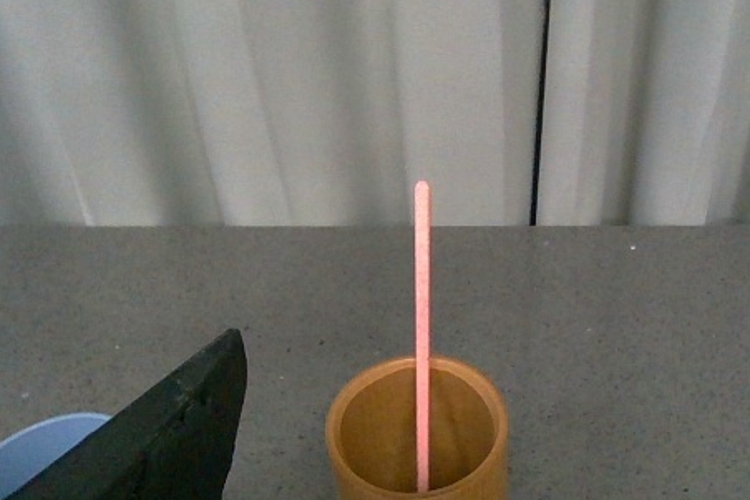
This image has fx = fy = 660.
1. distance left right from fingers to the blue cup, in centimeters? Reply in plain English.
Best guess: 20.9 cm left.
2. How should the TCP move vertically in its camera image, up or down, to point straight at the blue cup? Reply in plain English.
Shift down, then it points at the blue cup.
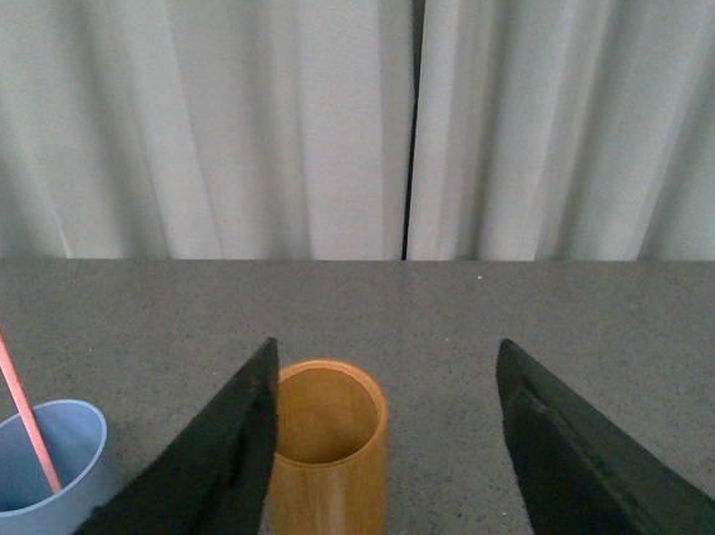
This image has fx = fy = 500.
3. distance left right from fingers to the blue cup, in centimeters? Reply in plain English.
Best guess: 21.8 cm left.
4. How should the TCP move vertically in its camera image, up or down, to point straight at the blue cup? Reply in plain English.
Shift down, then it points at the blue cup.
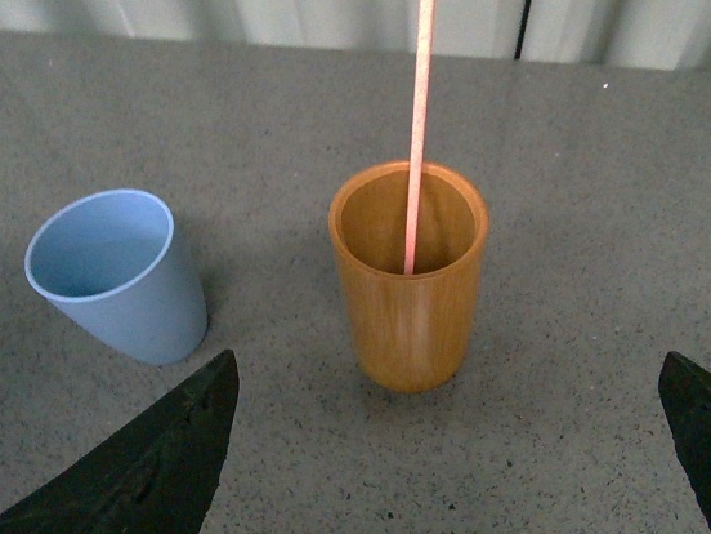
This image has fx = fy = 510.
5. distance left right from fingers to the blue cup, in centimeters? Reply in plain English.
Best guess: 18.9 cm left.
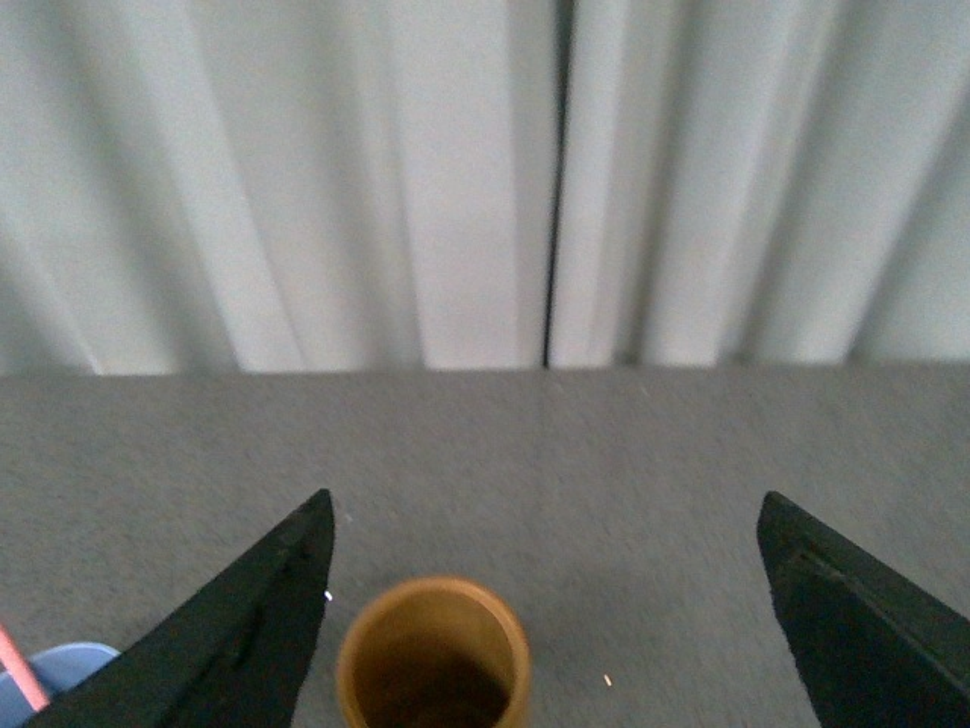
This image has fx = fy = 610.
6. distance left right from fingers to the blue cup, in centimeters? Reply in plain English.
Best guess: 20.7 cm left.
